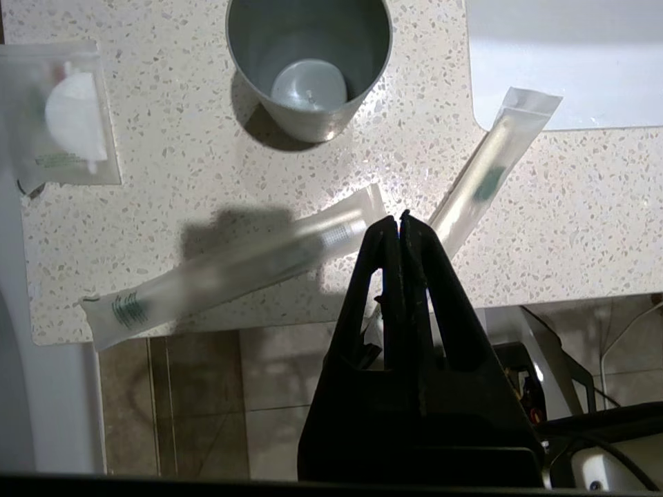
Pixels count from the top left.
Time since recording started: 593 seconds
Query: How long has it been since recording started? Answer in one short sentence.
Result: It has been 593 seconds since recording started.
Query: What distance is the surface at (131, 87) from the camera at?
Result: 316 millimetres.
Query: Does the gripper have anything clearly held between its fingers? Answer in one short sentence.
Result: No, the gripper doesn't appear to be holding anything.
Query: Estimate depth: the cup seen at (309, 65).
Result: 319 millimetres.
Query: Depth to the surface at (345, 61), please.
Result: 303 millimetres.
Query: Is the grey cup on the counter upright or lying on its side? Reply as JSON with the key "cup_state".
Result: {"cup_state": "upright"}
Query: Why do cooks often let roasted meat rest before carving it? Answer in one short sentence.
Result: Resting helps the meat keep more of its juices when it is cut.
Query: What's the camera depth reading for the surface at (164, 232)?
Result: 318 millimetres.
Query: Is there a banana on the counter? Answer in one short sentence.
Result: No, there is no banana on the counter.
